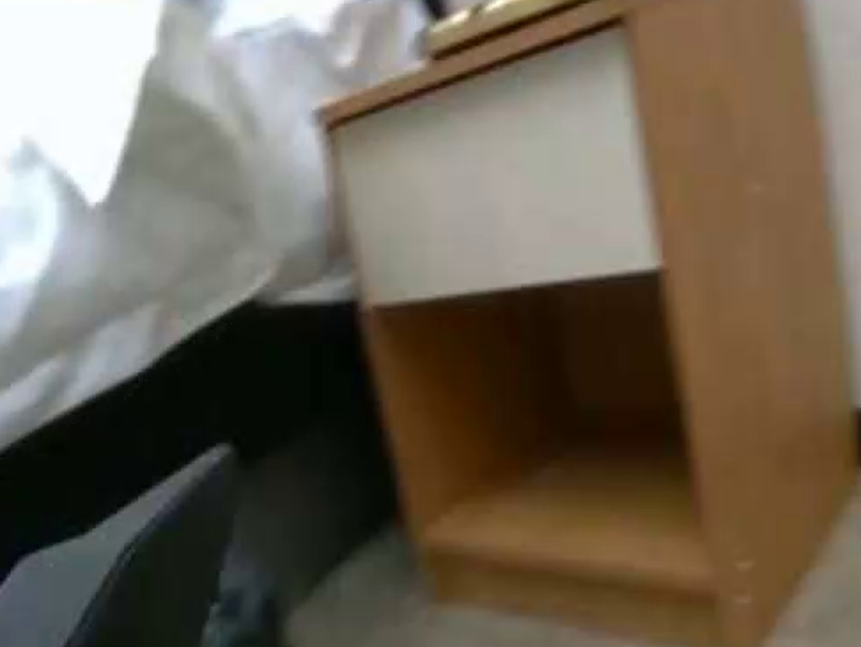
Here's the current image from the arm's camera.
Q1. How wide does the nightstand at column 589, row 218 measure? Give it in cm. A rough figure will do.
A1. ~50 cm

Q2. If I'm looking through this camera, how far away is the nightstand at column 589, row 218? Give it in cm. A rough figure will do.
A2. ~72 cm

